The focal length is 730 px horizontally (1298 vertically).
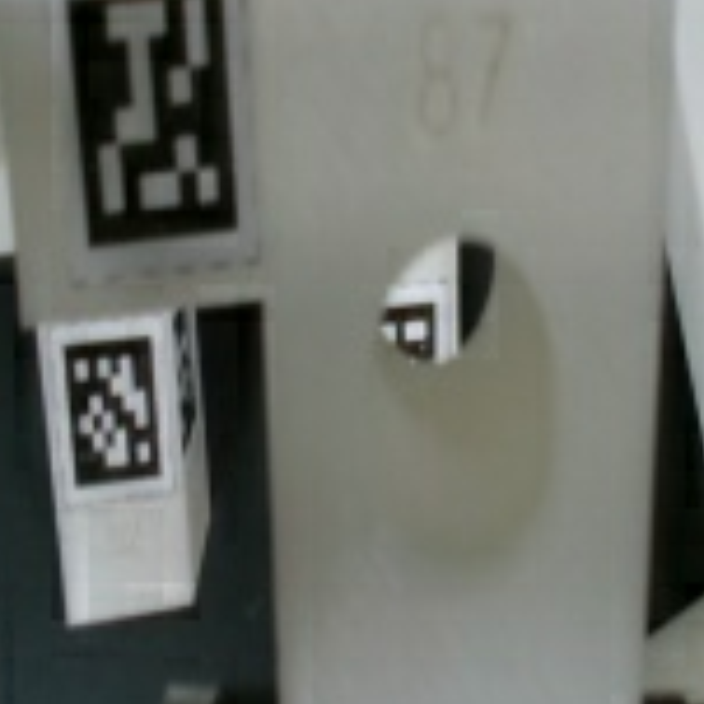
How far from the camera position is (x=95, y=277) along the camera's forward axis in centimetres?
10.1

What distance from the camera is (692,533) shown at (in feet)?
0.712

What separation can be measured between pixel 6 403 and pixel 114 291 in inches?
4.99

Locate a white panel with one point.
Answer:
(426,491)

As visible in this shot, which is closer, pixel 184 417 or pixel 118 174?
pixel 118 174

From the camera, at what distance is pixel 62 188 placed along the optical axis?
99 millimetres

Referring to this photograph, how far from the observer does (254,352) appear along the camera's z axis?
0.685 feet

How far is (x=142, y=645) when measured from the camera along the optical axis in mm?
222

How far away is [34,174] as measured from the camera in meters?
0.100

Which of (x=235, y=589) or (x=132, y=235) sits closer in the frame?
(x=132, y=235)

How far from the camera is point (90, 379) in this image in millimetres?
186

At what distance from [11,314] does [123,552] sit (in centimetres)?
5.1

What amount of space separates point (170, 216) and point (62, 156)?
14mm

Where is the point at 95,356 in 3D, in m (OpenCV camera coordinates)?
(-0.063, 0.001, 0.185)

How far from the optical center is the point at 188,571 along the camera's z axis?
19.3cm

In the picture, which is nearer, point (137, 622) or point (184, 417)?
point (184, 417)

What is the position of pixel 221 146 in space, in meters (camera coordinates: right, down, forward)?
(-0.017, -0.015, 0.098)

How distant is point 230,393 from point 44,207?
0.112 m
